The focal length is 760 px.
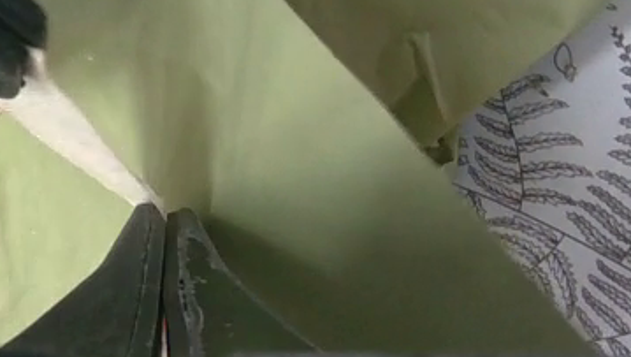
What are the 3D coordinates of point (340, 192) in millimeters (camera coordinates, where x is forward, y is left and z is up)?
(121, -3, -2)

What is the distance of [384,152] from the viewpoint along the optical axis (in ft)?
0.39

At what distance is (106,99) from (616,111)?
0.12m

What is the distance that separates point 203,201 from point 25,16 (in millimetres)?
49

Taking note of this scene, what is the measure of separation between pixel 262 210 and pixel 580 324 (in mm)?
99

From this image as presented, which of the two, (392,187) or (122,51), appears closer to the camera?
(392,187)

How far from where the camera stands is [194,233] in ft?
0.41

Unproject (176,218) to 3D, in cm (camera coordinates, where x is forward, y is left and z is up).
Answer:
(13.3, 2.5, -0.7)

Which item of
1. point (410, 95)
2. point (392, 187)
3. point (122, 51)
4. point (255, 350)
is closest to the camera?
point (255, 350)

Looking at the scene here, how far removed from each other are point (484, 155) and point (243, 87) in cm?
9.7

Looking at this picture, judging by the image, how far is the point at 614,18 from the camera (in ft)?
0.65

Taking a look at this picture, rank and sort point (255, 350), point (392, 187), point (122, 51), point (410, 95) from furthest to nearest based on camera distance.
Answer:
point (410, 95), point (122, 51), point (392, 187), point (255, 350)

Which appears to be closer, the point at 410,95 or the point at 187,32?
the point at 187,32

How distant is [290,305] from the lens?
0.13m

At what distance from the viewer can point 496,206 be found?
0.671 ft

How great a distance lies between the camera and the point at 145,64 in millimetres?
138

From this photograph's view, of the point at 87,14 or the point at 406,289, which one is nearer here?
the point at 406,289

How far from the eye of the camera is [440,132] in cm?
18.2

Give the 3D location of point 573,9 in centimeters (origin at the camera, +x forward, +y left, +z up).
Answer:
(15.5, -4.8, 3.3)

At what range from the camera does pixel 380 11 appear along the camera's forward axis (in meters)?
0.18

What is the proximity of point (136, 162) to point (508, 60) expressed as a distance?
0.265ft

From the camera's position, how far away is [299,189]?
12.4 cm

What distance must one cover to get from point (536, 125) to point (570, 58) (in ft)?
0.06
